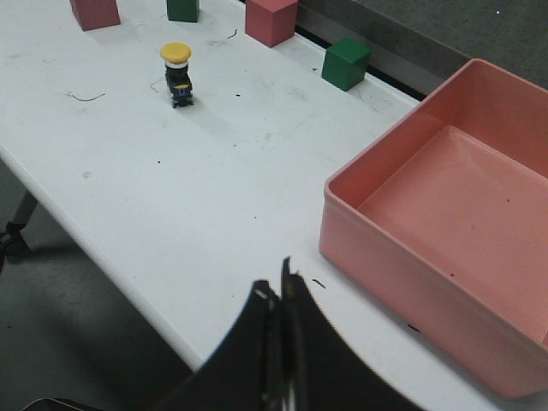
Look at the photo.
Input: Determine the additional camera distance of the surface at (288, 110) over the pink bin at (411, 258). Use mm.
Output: 254 mm
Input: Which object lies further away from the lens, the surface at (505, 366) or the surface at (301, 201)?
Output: The surface at (301, 201)
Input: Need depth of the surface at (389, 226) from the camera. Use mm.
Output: 474 mm
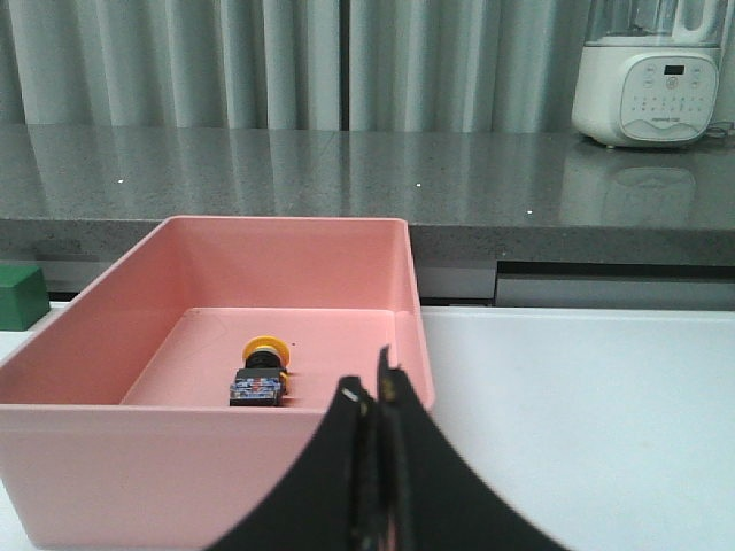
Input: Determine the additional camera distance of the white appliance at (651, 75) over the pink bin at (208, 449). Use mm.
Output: 598 mm
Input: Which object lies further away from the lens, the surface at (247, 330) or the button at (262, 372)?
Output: The surface at (247, 330)
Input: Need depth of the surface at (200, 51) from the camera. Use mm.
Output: 1118 mm
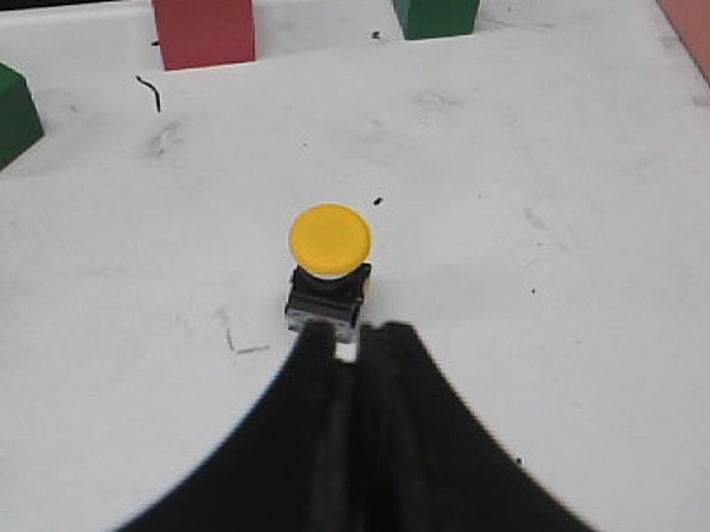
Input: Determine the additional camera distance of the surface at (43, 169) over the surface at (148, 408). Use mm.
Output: 76 mm
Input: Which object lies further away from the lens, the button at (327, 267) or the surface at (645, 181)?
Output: The surface at (645, 181)
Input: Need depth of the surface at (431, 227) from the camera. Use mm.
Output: 484 mm
